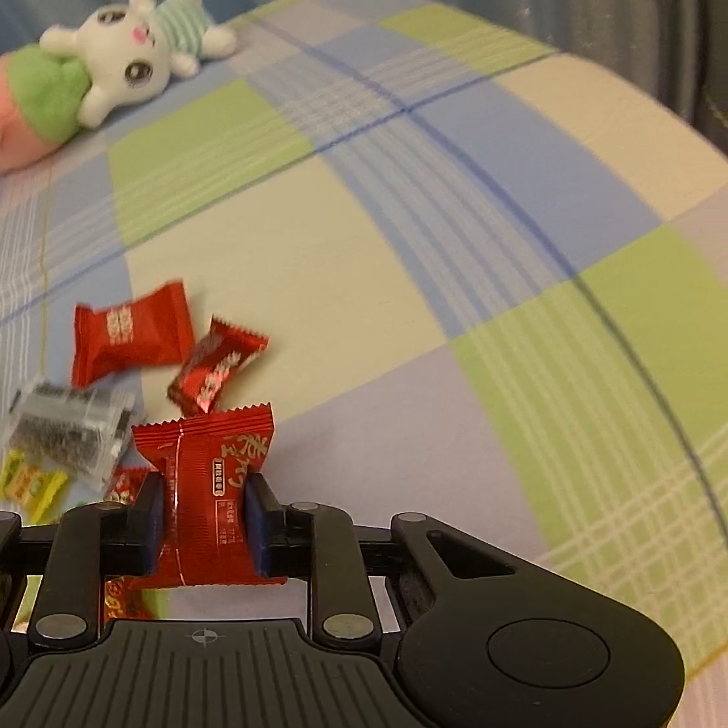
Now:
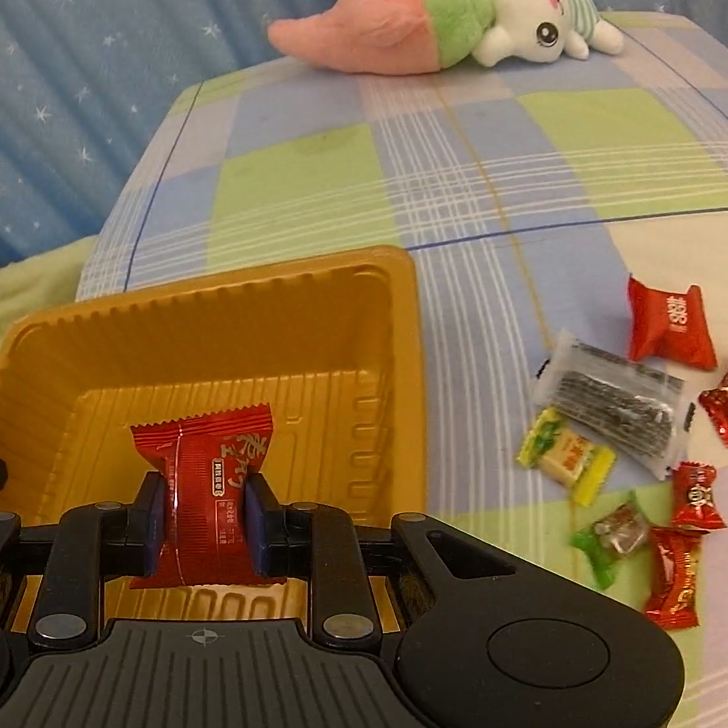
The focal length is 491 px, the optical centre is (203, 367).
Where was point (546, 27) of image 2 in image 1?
[135, 67]
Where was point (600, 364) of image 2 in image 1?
[42, 400]
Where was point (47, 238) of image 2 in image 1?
out of view
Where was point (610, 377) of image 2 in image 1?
[47, 409]
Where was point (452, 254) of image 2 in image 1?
[2, 332]
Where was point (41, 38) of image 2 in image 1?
out of view
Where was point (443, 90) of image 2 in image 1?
[55, 166]
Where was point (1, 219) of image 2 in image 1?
out of view
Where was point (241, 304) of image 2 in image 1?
out of view
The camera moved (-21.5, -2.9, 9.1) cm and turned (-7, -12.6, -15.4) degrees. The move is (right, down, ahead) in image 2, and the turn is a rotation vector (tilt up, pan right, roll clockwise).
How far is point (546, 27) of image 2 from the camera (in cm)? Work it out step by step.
Match in image 1: (135, 67)
Lens distortion: too large to triangulate
Estimated depth ≈ 29.1 cm
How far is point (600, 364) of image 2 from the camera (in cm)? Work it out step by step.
Match in image 1: (42, 400)
Lens distortion: too large to triangulate
Estimated depth ≈ 17.6 cm
